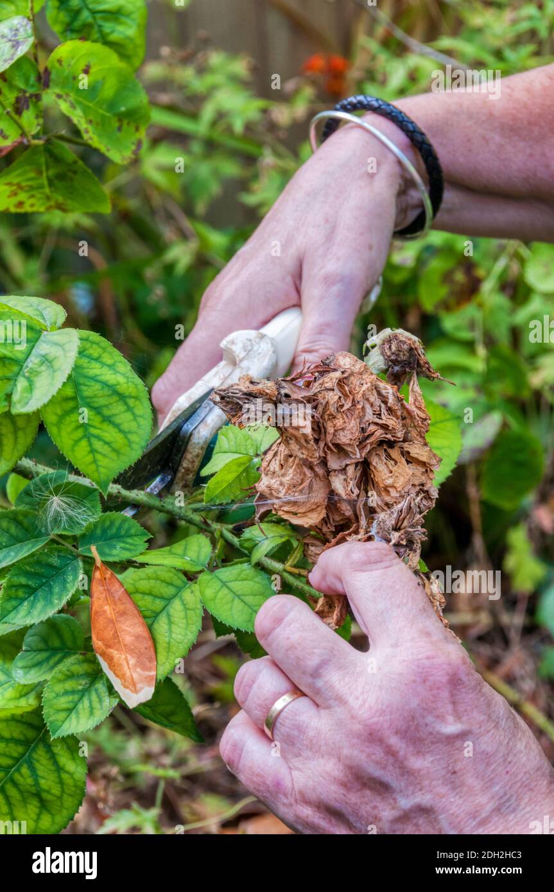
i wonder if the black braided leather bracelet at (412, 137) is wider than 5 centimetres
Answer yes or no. yes
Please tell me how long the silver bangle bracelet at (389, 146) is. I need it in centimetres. 6.7 centimetres
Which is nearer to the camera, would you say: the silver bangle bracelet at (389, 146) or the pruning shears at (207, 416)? the pruning shears
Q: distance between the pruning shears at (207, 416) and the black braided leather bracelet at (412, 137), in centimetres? 18.2 centimetres
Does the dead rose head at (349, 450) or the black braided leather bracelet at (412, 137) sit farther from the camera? the black braided leather bracelet
